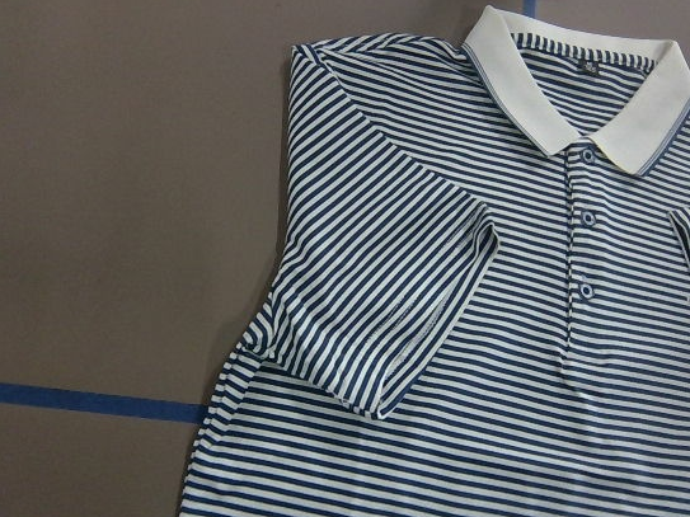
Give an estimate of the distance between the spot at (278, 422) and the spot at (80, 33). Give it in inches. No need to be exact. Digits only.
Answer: 11
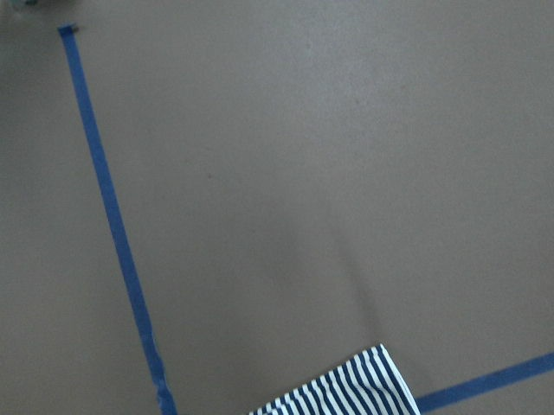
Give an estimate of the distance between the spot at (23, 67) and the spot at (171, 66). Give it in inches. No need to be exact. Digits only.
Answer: 5
